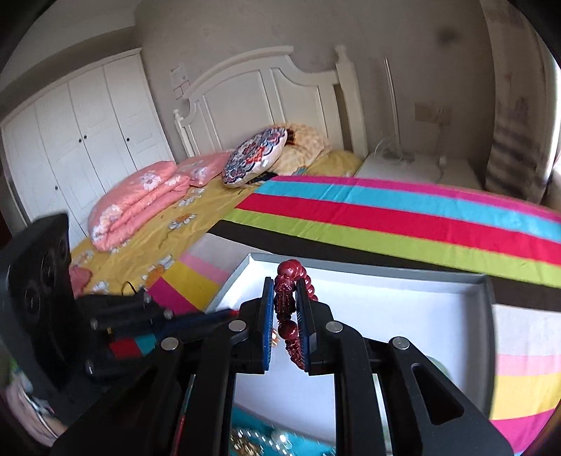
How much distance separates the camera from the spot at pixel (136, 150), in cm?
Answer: 173.1 cm
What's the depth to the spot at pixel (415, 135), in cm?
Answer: 79.7 cm
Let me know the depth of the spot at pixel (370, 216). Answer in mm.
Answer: 328 mm
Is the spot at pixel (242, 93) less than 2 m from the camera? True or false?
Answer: true
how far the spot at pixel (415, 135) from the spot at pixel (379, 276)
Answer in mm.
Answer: 927 mm
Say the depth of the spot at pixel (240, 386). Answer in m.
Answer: 0.167 m
